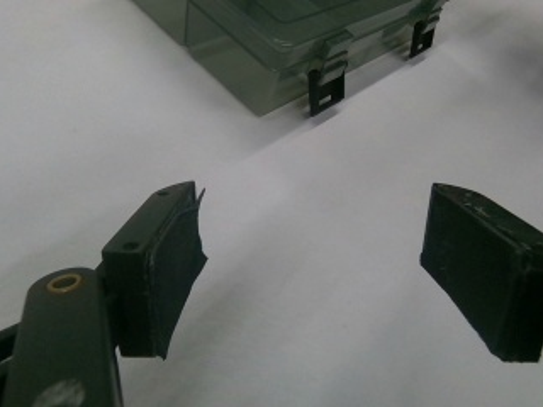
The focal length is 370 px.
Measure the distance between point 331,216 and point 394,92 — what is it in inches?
4.68

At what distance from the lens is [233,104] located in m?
0.20

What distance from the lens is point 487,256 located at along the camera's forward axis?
7.7cm

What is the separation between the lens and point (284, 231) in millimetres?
164

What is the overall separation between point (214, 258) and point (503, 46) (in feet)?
1.09

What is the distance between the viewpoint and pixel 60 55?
0.19 m

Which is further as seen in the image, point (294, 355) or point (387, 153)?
point (387, 153)

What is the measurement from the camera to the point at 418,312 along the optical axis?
159mm

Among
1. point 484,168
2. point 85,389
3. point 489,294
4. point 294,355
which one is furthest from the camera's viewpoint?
point 484,168

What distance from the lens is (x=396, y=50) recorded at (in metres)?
0.28

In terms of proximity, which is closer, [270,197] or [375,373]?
[375,373]

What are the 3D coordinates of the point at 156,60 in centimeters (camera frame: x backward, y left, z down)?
(-20.2, 6.3, -7.9)

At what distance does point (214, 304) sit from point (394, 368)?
74 mm

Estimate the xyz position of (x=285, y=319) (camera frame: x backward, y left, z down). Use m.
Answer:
(-0.143, -0.006, 0.045)

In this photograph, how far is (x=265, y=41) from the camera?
0.16 m

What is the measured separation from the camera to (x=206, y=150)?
0.18 meters

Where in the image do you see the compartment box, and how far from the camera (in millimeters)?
(289, 51), 163 millimeters

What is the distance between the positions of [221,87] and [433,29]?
0.573ft
